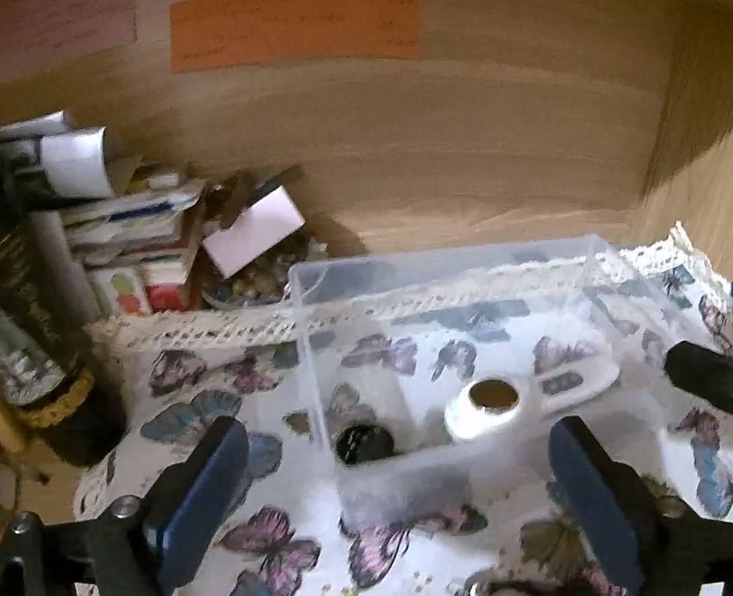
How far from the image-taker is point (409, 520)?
20.1cm

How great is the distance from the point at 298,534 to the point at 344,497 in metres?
0.054

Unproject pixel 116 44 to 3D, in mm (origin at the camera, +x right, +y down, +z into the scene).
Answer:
(-203, -200, 238)

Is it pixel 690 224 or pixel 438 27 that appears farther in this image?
pixel 690 224

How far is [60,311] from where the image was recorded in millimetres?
197

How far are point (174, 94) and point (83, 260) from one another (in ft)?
0.509

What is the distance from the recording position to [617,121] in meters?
0.375

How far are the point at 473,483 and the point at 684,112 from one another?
463 mm

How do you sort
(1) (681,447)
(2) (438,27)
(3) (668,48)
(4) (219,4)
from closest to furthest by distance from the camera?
(1) (681,447) < (4) (219,4) < (2) (438,27) < (3) (668,48)

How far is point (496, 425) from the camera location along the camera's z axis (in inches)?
8.49

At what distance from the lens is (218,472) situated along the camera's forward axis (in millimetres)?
89

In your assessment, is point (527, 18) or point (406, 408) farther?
point (527, 18)

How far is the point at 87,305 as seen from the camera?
229 millimetres

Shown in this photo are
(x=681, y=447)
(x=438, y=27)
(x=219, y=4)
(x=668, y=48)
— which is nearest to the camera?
(x=681, y=447)

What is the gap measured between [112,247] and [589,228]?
500 mm

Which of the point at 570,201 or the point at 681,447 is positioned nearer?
the point at 681,447

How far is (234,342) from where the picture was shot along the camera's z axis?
0.286 m

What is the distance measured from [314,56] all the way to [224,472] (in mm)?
309

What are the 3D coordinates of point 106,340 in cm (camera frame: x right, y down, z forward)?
(-18.2, 2.8, 24.6)

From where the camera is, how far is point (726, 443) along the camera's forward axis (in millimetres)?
214

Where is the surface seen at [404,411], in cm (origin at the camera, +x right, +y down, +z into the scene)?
(2.4, 7.5, 26.5)

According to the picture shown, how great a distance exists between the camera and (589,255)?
1.061 ft

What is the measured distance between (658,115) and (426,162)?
0.311 m
